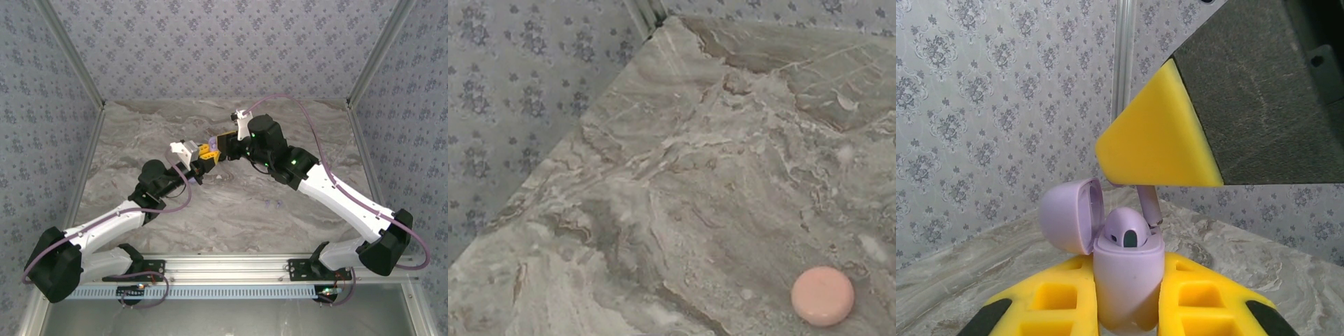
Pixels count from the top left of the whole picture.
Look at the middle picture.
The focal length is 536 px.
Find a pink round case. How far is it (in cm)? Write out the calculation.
Position in the image: (824, 294)
Opposite edges: (791, 297), (854, 297)
Size in the image = 854 − 791 = 63 px
Real size ≈ 4.9 cm
Depth = focal length × real size / size in the image = 536 × 4.9 / 63 = 41.7 cm
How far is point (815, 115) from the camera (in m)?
0.568
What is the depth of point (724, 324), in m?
0.461
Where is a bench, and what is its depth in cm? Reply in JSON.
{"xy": [790, 145], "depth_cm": 55.6}
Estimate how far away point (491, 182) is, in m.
0.730
